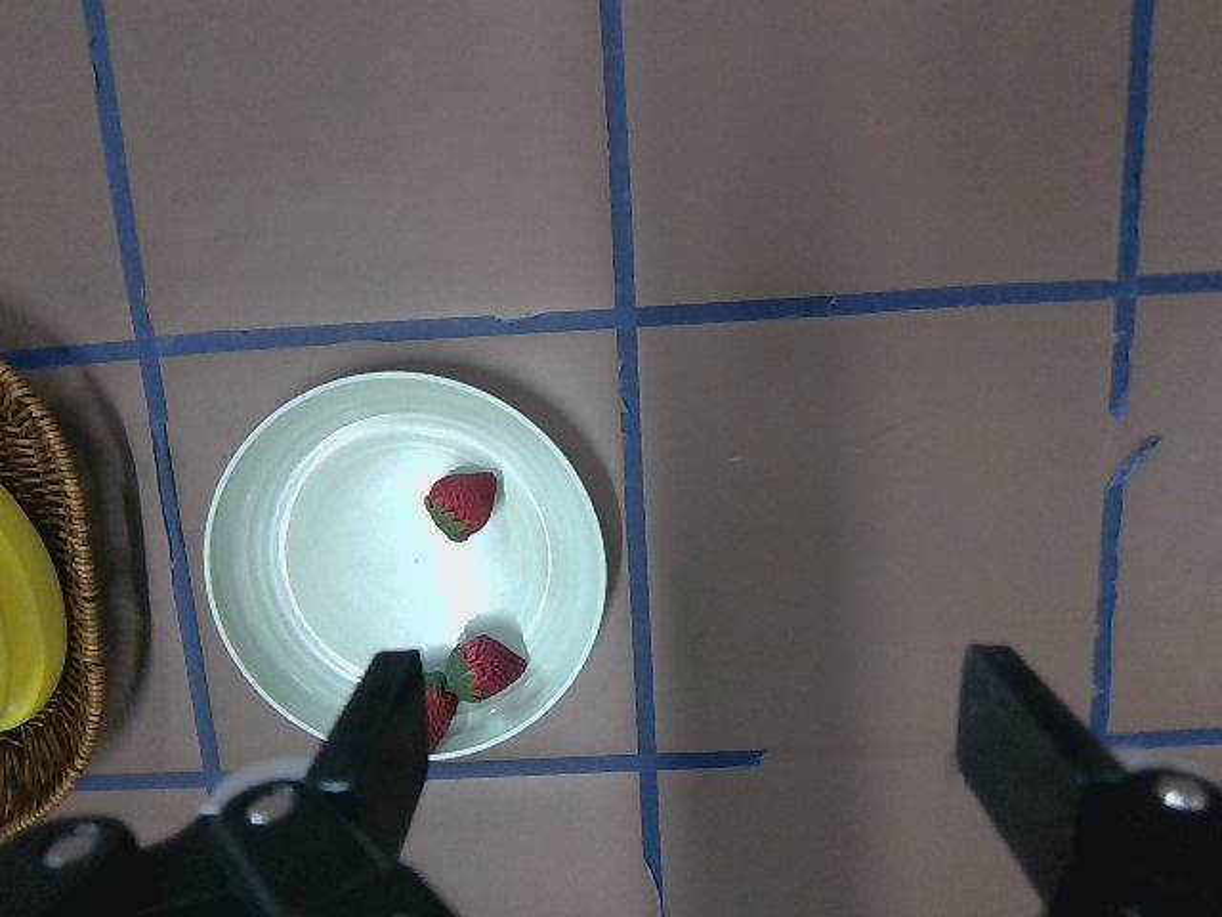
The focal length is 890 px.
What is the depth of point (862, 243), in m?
0.42
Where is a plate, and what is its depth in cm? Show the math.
Pixel: (329, 564)
Edges: (206, 525), (605, 597)
Apparent size = sqrt((605 - 206)^2 + (597 - 525)^2) = 405 px
Actual size: about 19.9 cm
Distance = focal length * actual size / apparent size = 890 * 19.9 / 405 = 43.7 cm
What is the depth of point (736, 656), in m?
0.47
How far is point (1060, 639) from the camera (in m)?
0.46
